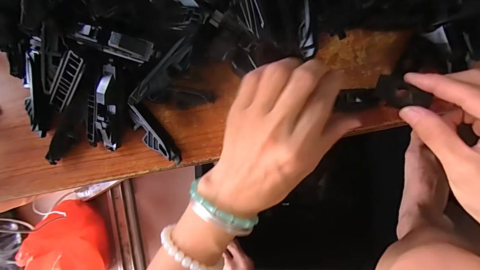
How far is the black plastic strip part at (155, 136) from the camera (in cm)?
26.2
